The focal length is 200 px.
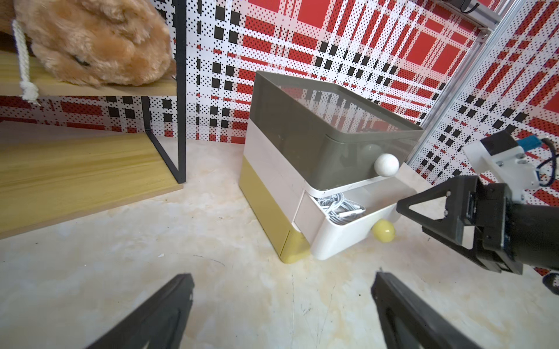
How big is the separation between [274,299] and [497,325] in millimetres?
379

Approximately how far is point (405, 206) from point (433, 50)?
0.59m

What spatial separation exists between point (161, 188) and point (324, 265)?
30.6 centimetres

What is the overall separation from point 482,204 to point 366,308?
0.644 ft

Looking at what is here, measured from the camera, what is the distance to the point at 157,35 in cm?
20.6

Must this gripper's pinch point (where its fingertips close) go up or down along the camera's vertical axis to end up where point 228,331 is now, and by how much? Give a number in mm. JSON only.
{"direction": "down", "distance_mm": 120}

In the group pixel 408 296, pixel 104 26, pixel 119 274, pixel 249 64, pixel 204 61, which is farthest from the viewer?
pixel 249 64

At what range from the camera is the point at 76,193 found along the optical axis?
296 mm

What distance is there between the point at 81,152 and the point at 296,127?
0.41 meters

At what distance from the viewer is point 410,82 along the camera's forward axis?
641 millimetres

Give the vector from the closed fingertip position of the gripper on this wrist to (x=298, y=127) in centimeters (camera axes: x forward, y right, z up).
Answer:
(13.9, 1.9, 10.1)

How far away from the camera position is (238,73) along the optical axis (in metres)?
0.49

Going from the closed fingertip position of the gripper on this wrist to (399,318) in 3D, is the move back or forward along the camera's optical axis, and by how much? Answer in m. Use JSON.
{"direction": "back", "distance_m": 0.019}

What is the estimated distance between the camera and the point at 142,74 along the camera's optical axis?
0.21m

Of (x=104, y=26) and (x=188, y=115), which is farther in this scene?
(x=188, y=115)

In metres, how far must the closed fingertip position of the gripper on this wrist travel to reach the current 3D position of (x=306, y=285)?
0.23

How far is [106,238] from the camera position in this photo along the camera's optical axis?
269 mm

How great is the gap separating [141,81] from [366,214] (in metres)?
0.33

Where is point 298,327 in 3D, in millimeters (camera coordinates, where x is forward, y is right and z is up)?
(246, 20, -182)

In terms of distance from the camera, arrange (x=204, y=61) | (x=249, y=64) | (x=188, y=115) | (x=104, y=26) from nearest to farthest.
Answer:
(x=104, y=26)
(x=204, y=61)
(x=249, y=64)
(x=188, y=115)

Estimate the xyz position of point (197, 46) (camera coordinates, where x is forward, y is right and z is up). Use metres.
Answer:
(0.433, -0.187, 0.260)

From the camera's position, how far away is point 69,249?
0.808 feet

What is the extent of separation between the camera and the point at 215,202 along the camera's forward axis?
0.37m

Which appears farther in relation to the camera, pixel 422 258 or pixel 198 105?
pixel 198 105

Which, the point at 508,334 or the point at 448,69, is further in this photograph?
the point at 448,69

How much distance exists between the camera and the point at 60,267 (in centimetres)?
23.0

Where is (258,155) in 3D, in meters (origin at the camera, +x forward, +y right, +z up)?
(0.328, -0.040, 0.027)
